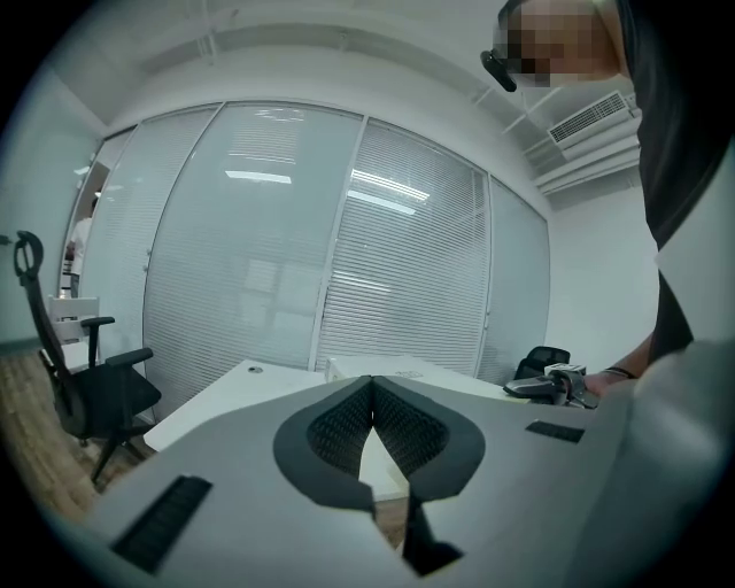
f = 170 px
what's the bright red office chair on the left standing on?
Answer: the chair's black, on a wood-look floor
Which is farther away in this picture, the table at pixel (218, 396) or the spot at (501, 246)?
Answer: spot at (501, 246)
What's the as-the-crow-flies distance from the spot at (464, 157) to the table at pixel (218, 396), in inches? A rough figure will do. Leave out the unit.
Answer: 76
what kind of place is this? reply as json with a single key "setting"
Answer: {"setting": "office"}
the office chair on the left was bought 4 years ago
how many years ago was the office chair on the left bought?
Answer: it was bought 4 years ago.
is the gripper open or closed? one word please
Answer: closed
